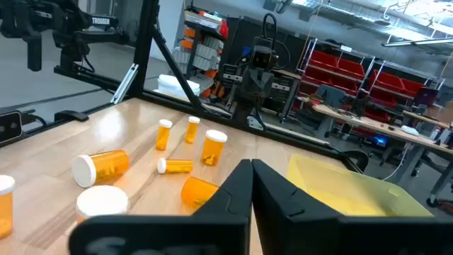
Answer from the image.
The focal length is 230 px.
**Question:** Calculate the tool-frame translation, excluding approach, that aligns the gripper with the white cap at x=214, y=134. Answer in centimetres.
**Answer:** It's 3.7 centimetres to the left and 12.2 centimetres down.

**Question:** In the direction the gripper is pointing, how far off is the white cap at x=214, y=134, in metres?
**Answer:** 0.341 metres or so.

